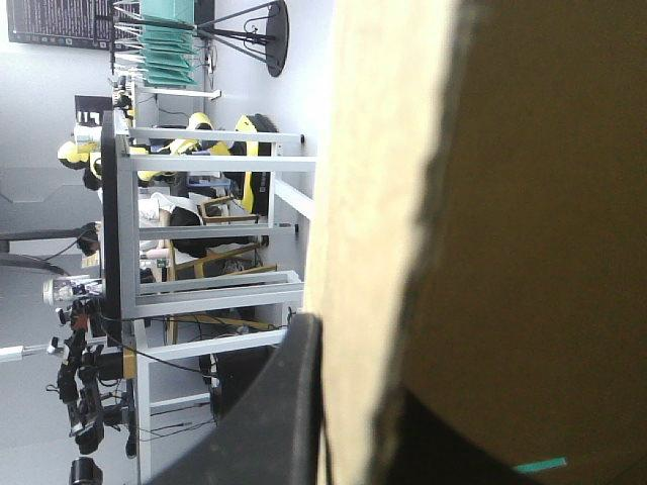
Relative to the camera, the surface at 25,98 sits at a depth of 530 centimetres.
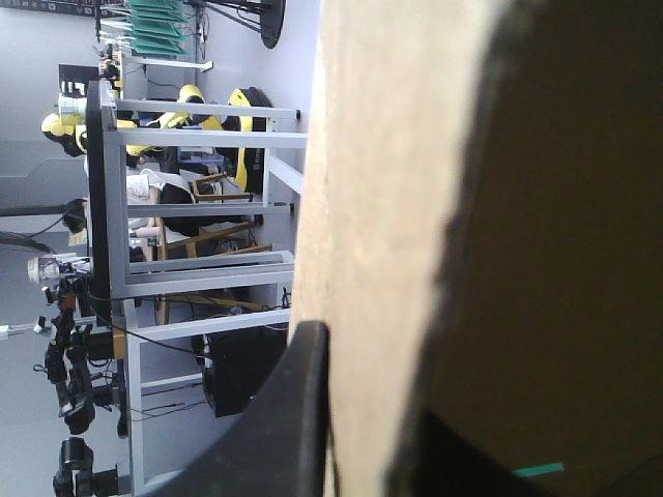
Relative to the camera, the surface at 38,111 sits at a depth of 534 centimetres.
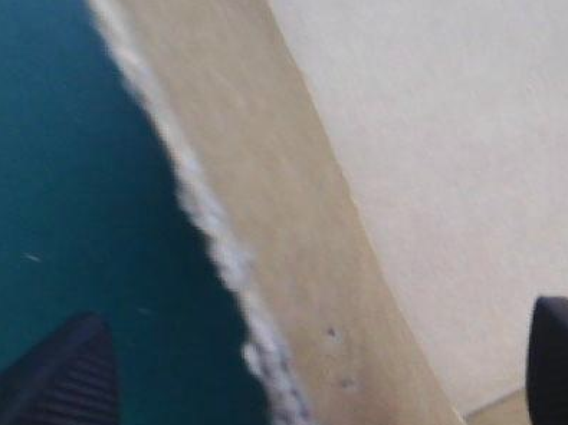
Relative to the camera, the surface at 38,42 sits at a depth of 20 centimetres.
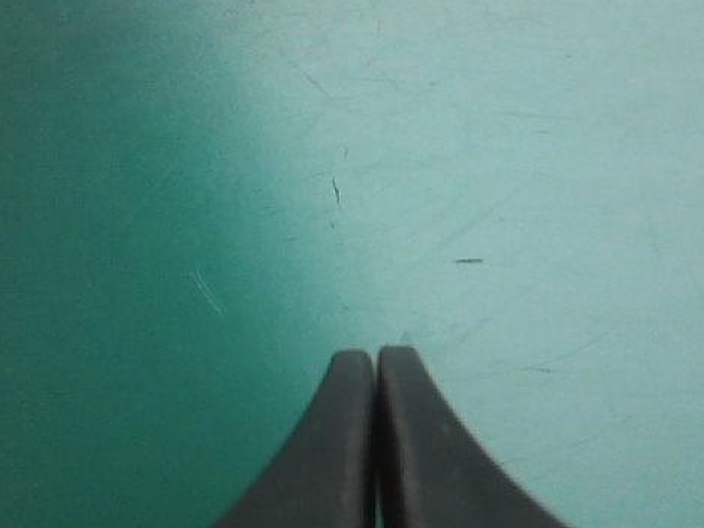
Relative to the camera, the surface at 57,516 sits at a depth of 23 centimetres.
